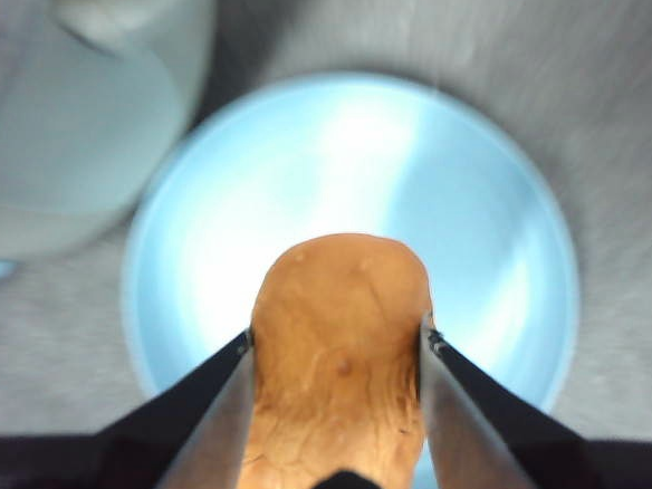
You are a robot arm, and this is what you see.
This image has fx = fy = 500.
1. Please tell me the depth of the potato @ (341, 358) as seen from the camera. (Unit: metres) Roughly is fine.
Its depth is about 0.12 m.
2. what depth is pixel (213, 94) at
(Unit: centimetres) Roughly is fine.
It's about 25 cm away.
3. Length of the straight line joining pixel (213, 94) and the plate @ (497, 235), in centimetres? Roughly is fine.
About 16 cm apart.
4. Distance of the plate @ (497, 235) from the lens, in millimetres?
Its depth is about 237 mm.
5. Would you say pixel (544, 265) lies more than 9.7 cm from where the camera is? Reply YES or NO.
YES
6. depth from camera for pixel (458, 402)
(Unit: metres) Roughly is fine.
Pixel (458, 402) sits about 0.10 m away.
